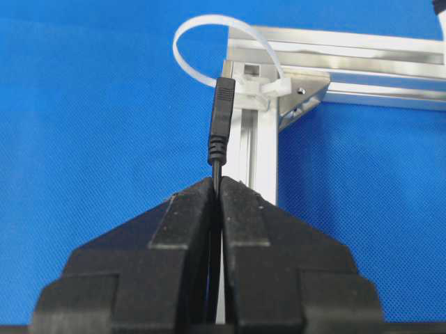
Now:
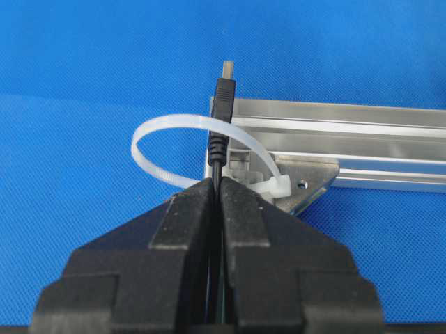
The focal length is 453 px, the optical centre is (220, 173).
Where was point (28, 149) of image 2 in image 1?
[79, 70]
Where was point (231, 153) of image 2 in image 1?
[245, 67]
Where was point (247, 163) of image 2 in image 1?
[257, 76]
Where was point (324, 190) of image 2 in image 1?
[318, 99]
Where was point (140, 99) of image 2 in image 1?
[168, 33]
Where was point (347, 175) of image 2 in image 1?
[336, 89]
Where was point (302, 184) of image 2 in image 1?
[301, 92]
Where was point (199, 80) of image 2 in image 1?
hidden
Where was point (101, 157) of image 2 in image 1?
[138, 76]
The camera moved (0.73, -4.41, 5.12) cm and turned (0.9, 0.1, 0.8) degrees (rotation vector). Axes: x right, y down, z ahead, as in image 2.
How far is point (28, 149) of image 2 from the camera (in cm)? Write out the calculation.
In image 1: (79, 70)
Lens distortion: small
With the camera's turn undone = (79, 70) rotated by (-0.9, -0.1, -0.8) degrees = (77, 79)
Disparity in y = 79 − 149 = -70 px
Pixels from centre = 79 − 173 = -94 px
Depth = (focal length × move down − pixels from centre × move ahead) / disparity = (453 × (-4.41) − (-94) × 5.12) / (-70) = (-1997.73 − (-481.28)) / (-70) = -1516.45 / (-70) = 21.7 cm
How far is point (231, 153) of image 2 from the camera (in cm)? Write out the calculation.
In image 1: (245, 67)
Lens distortion: small
With the camera's turn undone = (245, 67) rotated by (-0.9, -0.1, -0.8) degrees = (243, 74)
Disparity in y = 74 − 153 = -79 px
Pixels from centre = 74 − 173 = -99 px
Depth = (focal length × move down − pixels from centre × move ahead) / disparity = (453 × (-4.41) − (-99) × 5.12) / (-79) = (-1997.73 − (-506.88)) / (-79) = -1490.85 / (-79) = 18.9 cm
